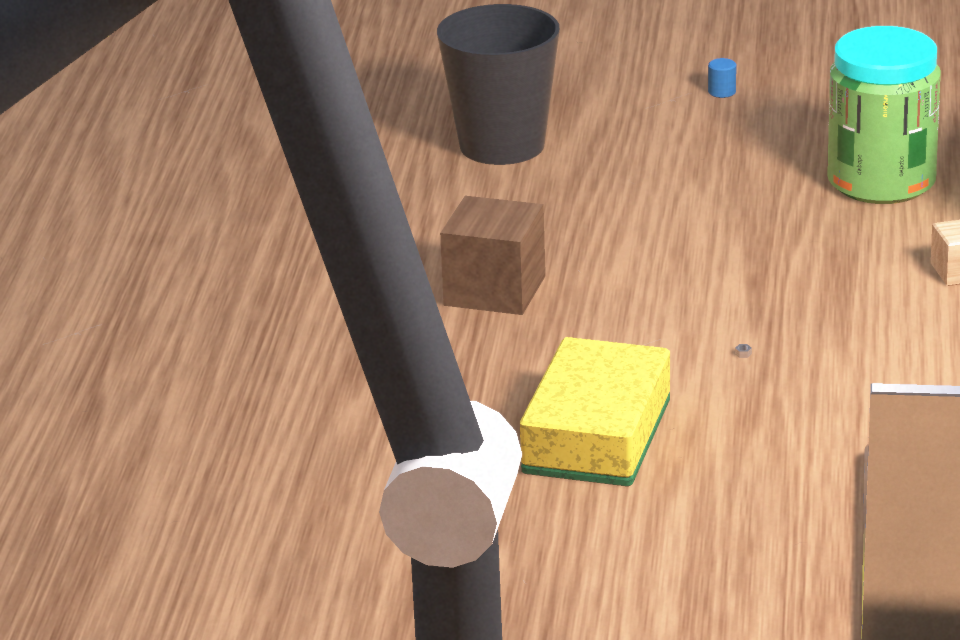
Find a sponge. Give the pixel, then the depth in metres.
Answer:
[595, 411], 1.915 metres

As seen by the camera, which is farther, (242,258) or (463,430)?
(242,258)

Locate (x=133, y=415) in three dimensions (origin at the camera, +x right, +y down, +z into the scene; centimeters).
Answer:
(-22.4, 6.2, 200.4)

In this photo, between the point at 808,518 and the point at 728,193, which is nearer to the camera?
the point at 808,518

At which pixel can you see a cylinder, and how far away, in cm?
(722, 78), 237.5 cm

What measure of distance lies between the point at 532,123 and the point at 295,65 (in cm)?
85.0

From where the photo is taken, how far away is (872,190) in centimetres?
221.2

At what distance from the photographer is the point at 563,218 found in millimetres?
2221

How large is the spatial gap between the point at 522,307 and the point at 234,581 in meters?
0.35

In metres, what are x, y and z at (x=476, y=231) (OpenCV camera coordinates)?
(-0.002, -0.060, 2.088)

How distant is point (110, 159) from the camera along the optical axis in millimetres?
2329

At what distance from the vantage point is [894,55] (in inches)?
85.93

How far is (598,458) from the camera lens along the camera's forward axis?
190.4 cm

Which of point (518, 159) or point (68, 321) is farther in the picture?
point (518, 159)

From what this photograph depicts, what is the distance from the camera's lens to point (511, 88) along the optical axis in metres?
2.26

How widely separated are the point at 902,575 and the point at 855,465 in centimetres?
24.8

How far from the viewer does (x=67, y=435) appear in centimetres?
198.5

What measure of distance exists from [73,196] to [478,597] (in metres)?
0.79

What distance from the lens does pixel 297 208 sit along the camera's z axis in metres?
2.25
